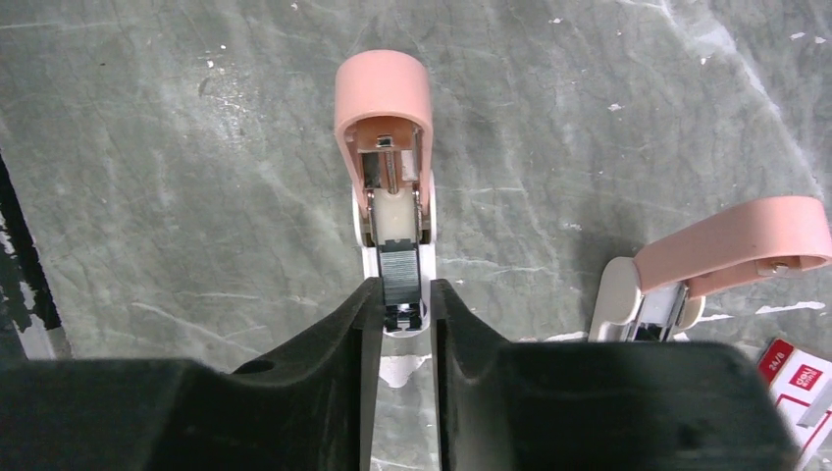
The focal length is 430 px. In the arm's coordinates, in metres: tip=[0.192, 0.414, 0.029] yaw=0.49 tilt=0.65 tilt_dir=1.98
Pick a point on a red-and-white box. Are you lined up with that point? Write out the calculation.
Red-and-white box: at (800, 388)
Spot straight below the gripper: (407, 284)
Error right in the picture ≈ 0.164 m
Error up in the picture ≈ -0.052 m
Picture right, in the arm's axes = (cos(yaw), sin(yaw)) = (cos(0.49), sin(0.49)) = (0.882, 0.471)
Picture up, in the arm's axes = (-sin(yaw), cos(yaw)) = (-0.471, 0.882)
Move = error right × picture right + error up × picture up = 0.164 × (0.882, 0.471) + (-0.052) × (-0.471, 0.882) = (0.169, 0.031) m
Target = tip + move = (0.192, 0.414) + (0.169, 0.031) = (0.361, 0.445) m
Length of the move = √(0.169² + 0.031²) = 0.172 m
Lined up (within 0.02 m)? 0.172 ≥ 0.02, so no
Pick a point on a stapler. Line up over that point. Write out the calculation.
Stapler: at (382, 108)
Spot straight below the gripper: (407, 284)
Error right in the picture ≈ -0.006 m
Error up in the picture ≈ 0.057 m
Picture right, in the arm's axes = (cos(yaw), sin(yaw)) = (cos(0.49), sin(0.49)) = (0.882, 0.471)
Picture up, in the arm's axes = (-sin(yaw), cos(yaw)) = (-0.471, 0.882)
Move = error right × picture right + error up × picture up = -0.006 × (0.882, 0.471) + 0.057 × (-0.471, 0.882) = (-0.032, 0.047) m
Target = tip + move = (0.192, 0.414) + (-0.032, 0.047) = (0.160, 0.461) m
Length of the move = √((-0.032)² + 0.047²) = 0.057 m
Already lined up (within 0.02 m)? 0.057 ≥ 0.02, so no
